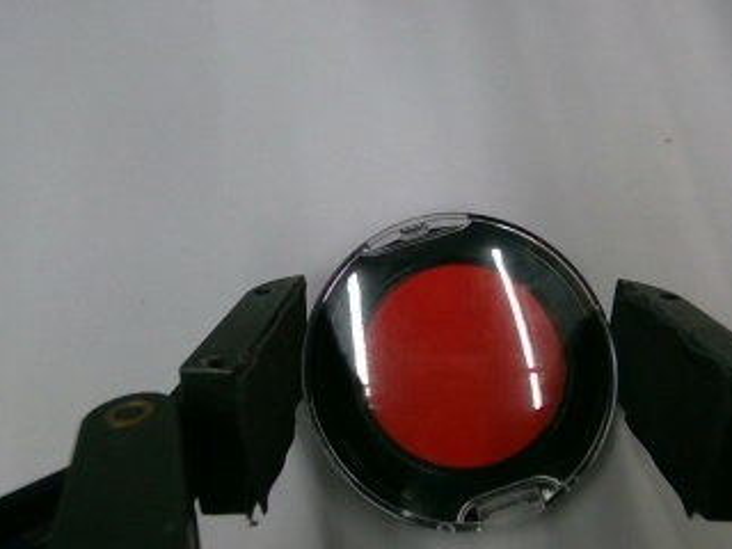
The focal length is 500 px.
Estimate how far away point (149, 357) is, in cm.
10.8
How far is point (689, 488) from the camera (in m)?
0.070
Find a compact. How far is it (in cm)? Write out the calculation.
Position in the image: (458, 376)
Edges: (419, 217), (498, 521)
Apparent span = √((498 - 419)² + (521 - 217)²) = 314 px
Real span ≈ 5.9 cm
Distance = focal length × real span / apparent span = 500 × 5.9 / 314 = 9.4 cm
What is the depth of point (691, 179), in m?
0.122
